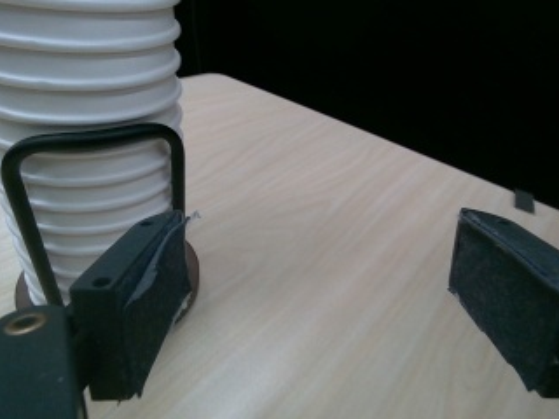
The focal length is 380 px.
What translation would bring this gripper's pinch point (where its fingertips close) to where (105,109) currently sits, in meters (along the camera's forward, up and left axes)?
(0.033, 0.046, 0.078)

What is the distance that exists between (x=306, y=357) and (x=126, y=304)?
0.585ft

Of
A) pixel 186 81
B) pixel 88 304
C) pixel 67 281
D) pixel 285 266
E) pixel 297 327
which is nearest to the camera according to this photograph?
pixel 88 304

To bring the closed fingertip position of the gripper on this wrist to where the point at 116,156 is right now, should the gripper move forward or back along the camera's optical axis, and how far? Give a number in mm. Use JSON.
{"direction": "forward", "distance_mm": 46}

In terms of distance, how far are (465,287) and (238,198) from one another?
0.896 feet

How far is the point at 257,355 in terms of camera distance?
8.75 inches

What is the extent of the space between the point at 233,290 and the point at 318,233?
9.8 cm

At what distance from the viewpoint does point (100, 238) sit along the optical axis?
0.578 ft

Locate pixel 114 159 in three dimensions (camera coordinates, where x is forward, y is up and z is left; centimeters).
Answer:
(16.0, 2.1, 6.9)

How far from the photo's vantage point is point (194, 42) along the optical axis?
1146mm

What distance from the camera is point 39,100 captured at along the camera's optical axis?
0.451ft

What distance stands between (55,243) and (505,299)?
0.178m

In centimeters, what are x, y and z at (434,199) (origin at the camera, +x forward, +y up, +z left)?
(39.7, 1.0, -16.3)

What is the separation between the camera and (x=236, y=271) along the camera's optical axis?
0.275 m

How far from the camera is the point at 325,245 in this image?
0.313 metres

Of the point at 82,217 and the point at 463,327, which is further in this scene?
the point at 463,327

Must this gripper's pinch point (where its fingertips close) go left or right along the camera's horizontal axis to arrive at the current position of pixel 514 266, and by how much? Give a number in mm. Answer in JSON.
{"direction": "right", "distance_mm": 37}

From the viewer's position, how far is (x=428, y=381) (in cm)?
22.2

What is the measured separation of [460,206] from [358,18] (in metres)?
0.500

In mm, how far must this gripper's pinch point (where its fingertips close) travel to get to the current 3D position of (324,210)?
243

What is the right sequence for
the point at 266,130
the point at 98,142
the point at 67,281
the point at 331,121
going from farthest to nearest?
the point at 331,121, the point at 266,130, the point at 67,281, the point at 98,142

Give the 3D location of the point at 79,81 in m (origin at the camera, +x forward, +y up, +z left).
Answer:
(0.137, 0.046, 0.072)

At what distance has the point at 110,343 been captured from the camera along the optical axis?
2.61 inches

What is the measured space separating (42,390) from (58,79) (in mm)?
120

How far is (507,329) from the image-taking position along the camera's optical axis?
7.9 centimetres

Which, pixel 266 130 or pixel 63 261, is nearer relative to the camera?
pixel 63 261
